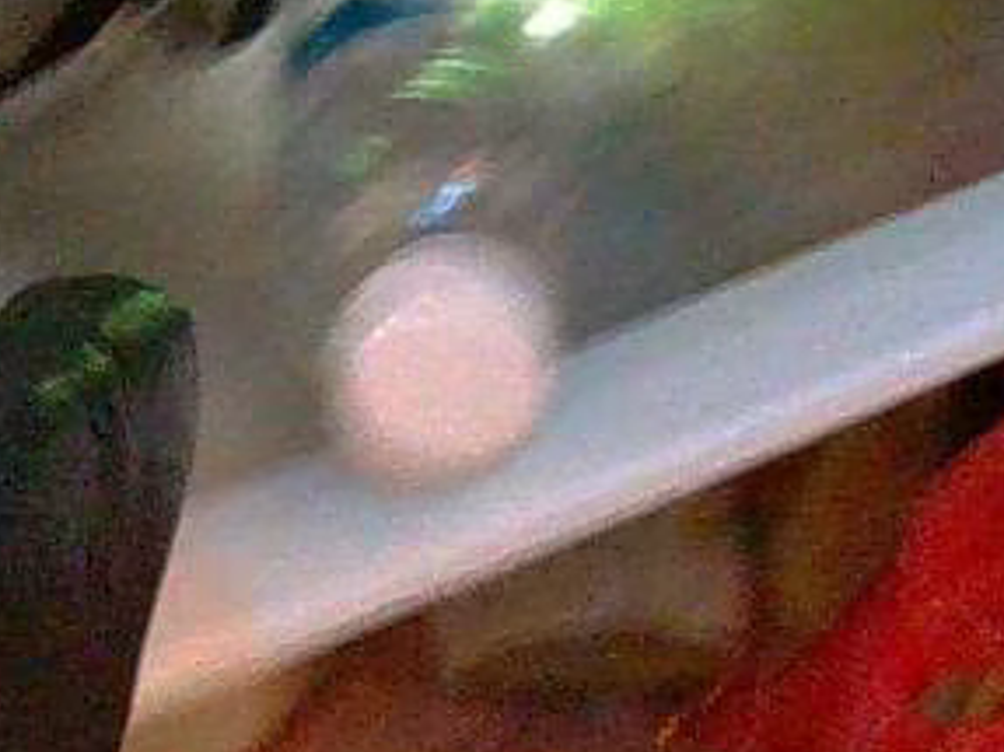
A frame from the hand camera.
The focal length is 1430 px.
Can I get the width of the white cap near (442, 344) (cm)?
It measures about 3.1cm.

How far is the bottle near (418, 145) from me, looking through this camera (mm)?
It's 228mm away.

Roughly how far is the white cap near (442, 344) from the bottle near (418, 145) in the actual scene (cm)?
I get 5.0cm.

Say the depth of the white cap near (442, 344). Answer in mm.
About 188mm.

